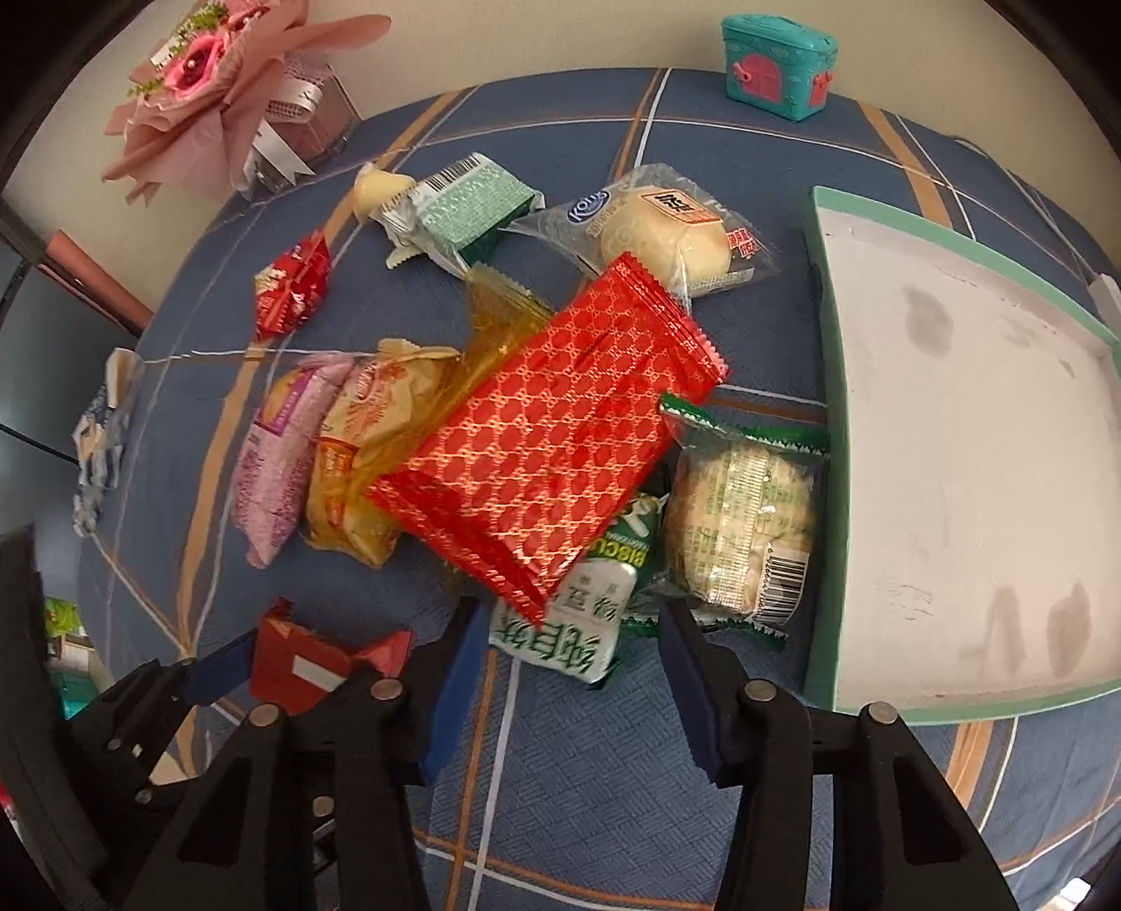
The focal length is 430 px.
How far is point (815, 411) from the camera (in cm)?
15.0
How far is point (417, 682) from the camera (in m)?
0.08
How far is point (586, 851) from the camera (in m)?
0.12
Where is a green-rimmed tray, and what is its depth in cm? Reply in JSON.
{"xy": [833, 560], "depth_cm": 11.7}
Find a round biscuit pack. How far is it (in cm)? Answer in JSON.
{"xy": [742, 526], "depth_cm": 11.9}
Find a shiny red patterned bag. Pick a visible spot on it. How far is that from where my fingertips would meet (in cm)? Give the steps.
Where the fingertips would meet: at (571, 612), depth ~ 12.9 cm
Shiny red patterned bag: at (553, 441), depth ~ 11.9 cm
Ahead = object depth - fingertip depth = 11.9 - 12.9 = -1.0 cm
Right of the fingertips ~ -0.5 cm
Down from the fingertips ~ -5.1 cm
Total distance = sqrt(ahead**2 + right**2 + down**2) = sqrt((-1.0)**2 + (-0.5)**2 + (-5.1)**2) = 5.2 cm
